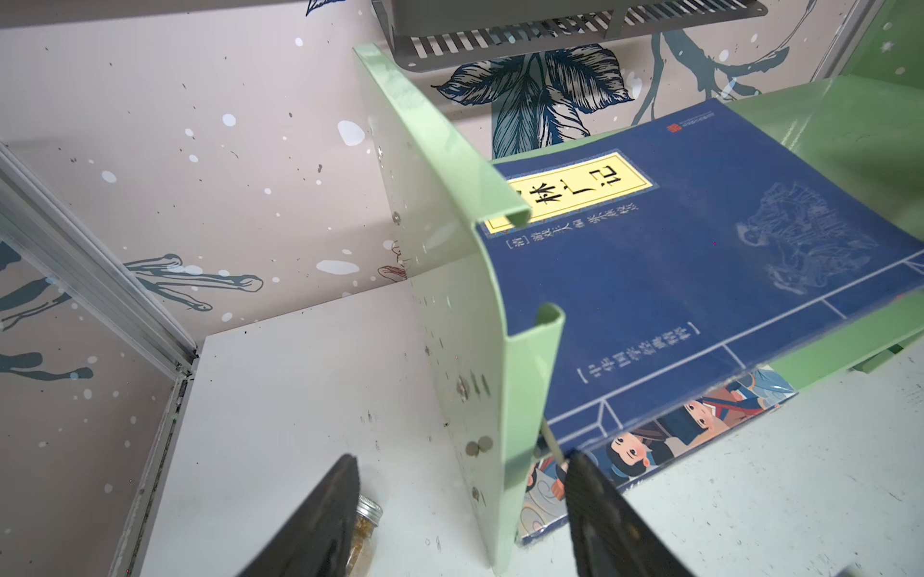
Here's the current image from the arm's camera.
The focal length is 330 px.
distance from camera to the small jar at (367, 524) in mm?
302 millimetres
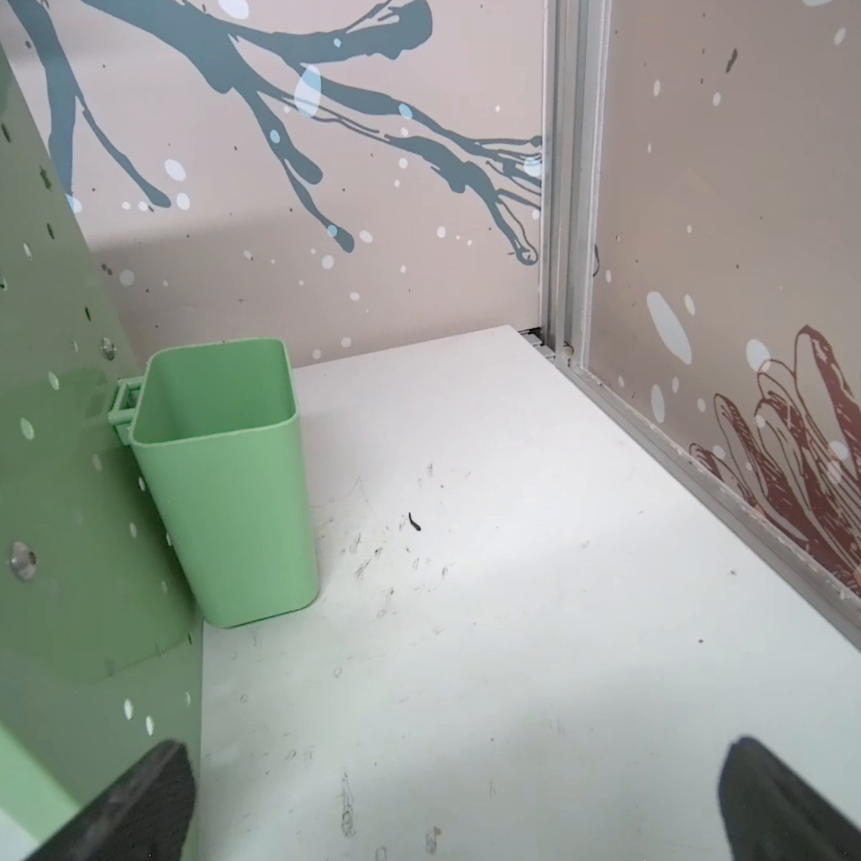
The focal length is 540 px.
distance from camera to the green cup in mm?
209 millimetres
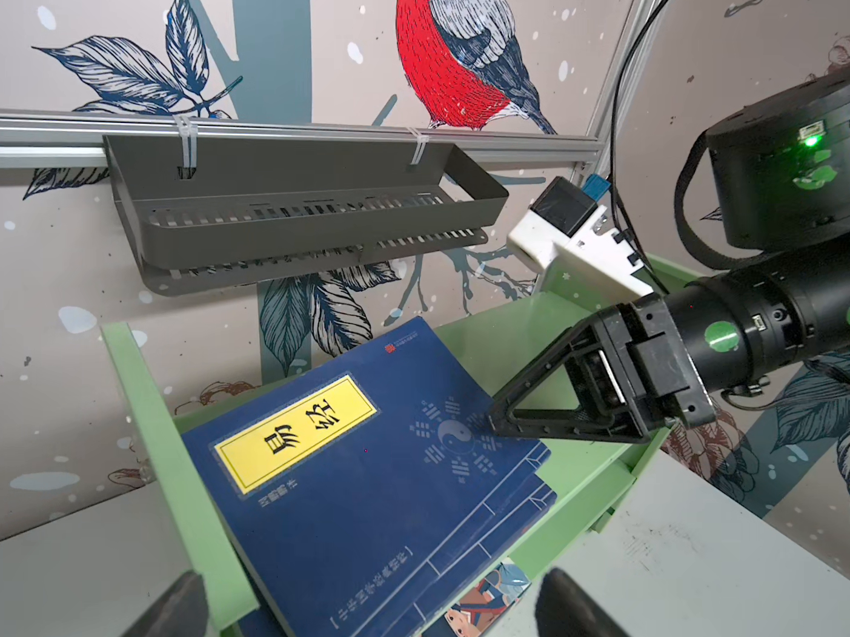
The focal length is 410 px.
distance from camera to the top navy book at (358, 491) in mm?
220 millimetres
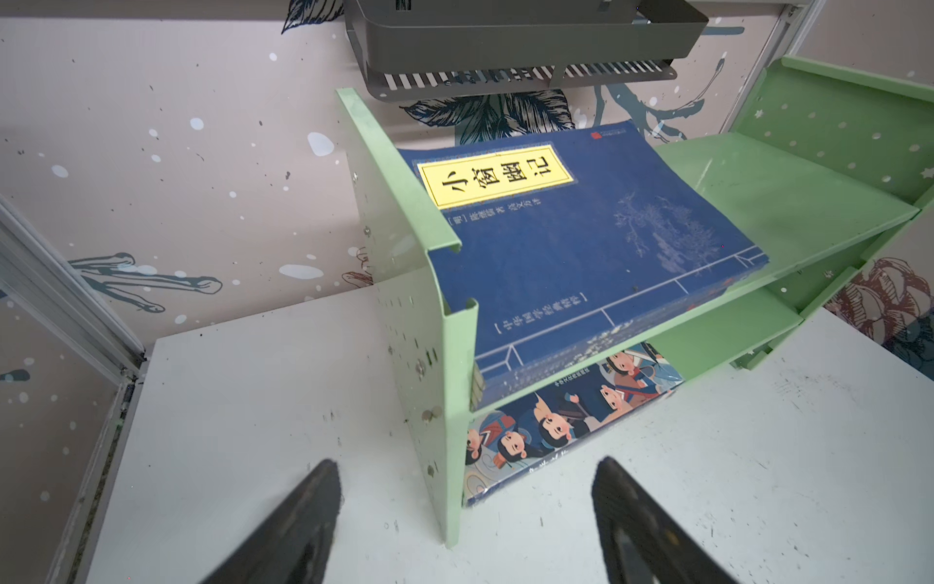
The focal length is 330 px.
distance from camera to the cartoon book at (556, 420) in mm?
283 millimetres
